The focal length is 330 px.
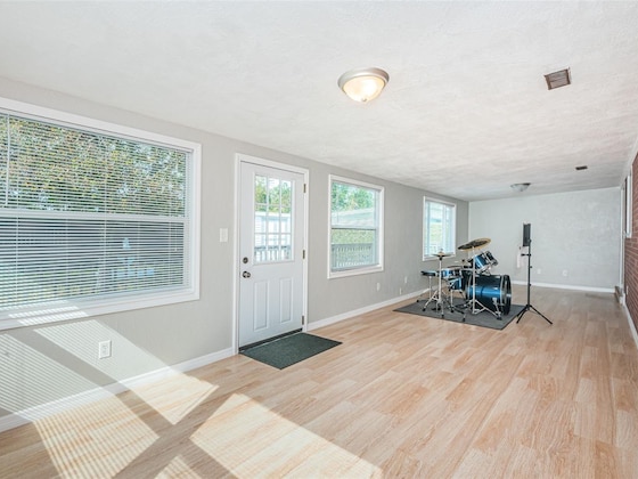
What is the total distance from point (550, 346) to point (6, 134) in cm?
526

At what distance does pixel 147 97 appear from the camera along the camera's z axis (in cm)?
240

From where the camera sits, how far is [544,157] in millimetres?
4112

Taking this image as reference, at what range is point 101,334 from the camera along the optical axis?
251 cm

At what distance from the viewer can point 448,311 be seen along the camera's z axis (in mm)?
5266

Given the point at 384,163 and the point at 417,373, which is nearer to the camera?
the point at 417,373

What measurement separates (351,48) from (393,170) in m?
3.28

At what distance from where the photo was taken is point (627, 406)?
7.76ft

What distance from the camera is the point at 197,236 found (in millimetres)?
3080

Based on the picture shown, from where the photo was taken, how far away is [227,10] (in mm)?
1469

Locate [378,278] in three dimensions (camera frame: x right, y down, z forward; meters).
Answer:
(1.00, 0.66, 5.49)

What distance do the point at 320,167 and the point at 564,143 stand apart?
2734 millimetres

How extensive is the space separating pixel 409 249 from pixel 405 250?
0.18 meters

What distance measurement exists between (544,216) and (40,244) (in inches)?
361

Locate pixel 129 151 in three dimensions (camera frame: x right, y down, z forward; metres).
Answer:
(-1.57, -0.73, 2.70)

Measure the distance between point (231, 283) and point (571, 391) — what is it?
3102 mm

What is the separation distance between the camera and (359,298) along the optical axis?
507 cm

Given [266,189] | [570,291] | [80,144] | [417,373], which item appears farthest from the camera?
[570,291]

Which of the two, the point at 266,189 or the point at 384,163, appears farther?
the point at 384,163

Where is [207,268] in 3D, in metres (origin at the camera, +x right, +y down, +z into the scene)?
(-1.08, 0.28, 3.18)

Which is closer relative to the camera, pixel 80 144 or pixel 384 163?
pixel 80 144

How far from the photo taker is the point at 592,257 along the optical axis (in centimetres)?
724

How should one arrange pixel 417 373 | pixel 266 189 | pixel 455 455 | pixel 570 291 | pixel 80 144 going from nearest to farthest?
pixel 455 455 → pixel 80 144 → pixel 417 373 → pixel 266 189 → pixel 570 291
